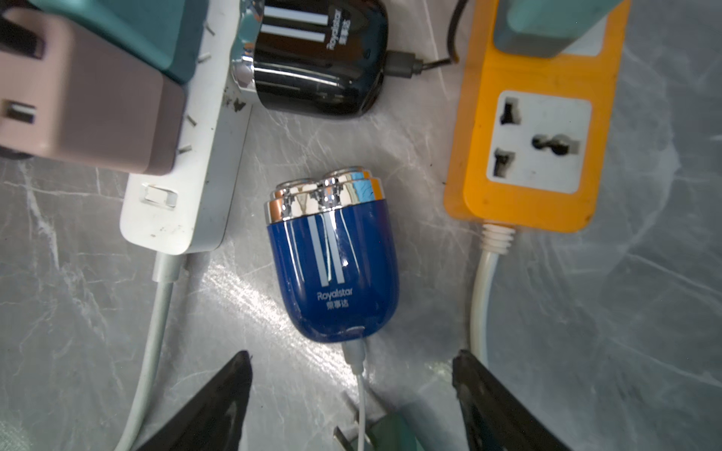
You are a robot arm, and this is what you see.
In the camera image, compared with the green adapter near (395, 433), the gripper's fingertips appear higher.
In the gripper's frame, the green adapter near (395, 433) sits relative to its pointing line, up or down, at 5.8 cm down.
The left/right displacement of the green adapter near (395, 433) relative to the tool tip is 2.0 cm to the right.
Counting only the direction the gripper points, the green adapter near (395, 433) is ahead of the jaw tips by 0.7 cm.
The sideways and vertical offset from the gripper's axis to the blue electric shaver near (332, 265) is 0.9 cm to the left and 2.5 cm up.
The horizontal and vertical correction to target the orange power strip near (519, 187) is 6.4 cm to the right and 5.4 cm up.
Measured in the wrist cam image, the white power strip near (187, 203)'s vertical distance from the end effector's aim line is 4.0 cm up.
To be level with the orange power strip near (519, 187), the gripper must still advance 3.2 cm.
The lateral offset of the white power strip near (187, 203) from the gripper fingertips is 8.0 cm to the left.
